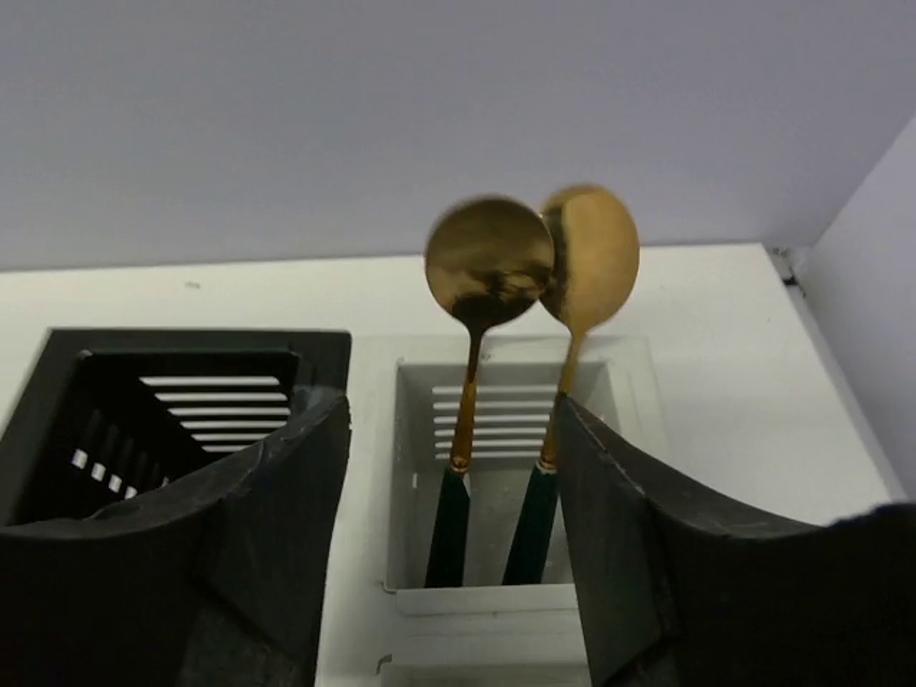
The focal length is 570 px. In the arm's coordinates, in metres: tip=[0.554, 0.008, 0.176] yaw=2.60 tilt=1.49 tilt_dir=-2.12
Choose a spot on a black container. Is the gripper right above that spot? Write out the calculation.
Black container: pixel (186, 344)
Where the gripper would land: (450, 496)
Gap right in the image ≈ -0.091 m
Gap up in the image ≈ 0.040 m
Image right, in the arm's axes = (cos(yaw), sin(yaw)) = (cos(2.60), sin(2.60)) = (-0.857, 0.516)
Image up, in the arm's axes = (-sin(yaw), cos(yaw)) = (-0.516, -0.857)
Move = gap right × image right + gap up × image up = -0.091 × (-0.857, 0.516) + 0.040 × (-0.516, -0.857) = (0.057, -0.081) m
New position = tip + move = (0.554, 0.008) + (0.057, -0.081) = (0.611, -0.073) m
Length of the move = √(0.057² + (-0.081)²) = 0.099 m
Lined up (within 0.02 m)? 0.099 ≥ 0.02, so no
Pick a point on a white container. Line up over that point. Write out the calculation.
White container: pixel (630, 375)
Where the gripper would land: (450, 496)
Gap right in the image ≈ 0.061 m
Gap up in the image ≈ 0.032 m
Image right, in the arm's axes = (cos(yaw), sin(yaw)) = (cos(2.60), sin(2.60)) = (-0.857, 0.516)
Image up, in the arm's axes = (-sin(yaw), cos(yaw)) = (-0.516, -0.857)
Move = gap right × image right + gap up × image up = 0.061 × (-0.857, 0.516) + 0.032 × (-0.516, -0.857) = (-0.069, 0.004) m
New position = tip + move = (0.554, 0.008) + (-0.069, 0.004) = (0.485, 0.012) m
Length of the move = √((-0.069)² + 0.004²) = 0.069 m
Lined up before the move (within 0.02 m)? 0.069 ≥ 0.02, so no
